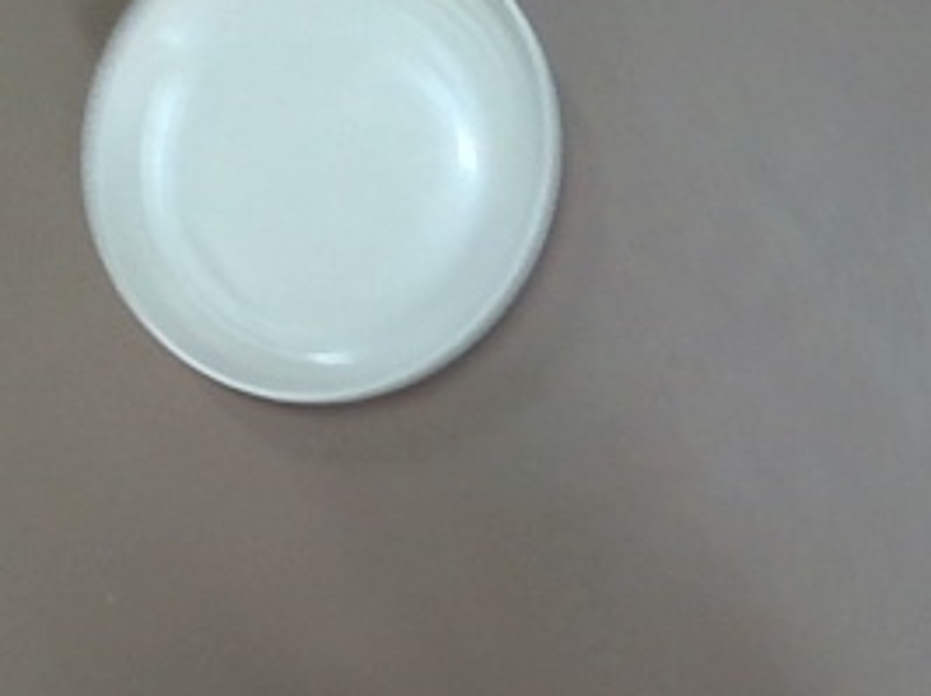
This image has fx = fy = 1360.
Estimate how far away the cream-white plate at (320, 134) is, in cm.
58.1
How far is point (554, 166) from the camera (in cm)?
54.0
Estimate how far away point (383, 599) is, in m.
0.569
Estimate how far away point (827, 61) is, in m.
0.521
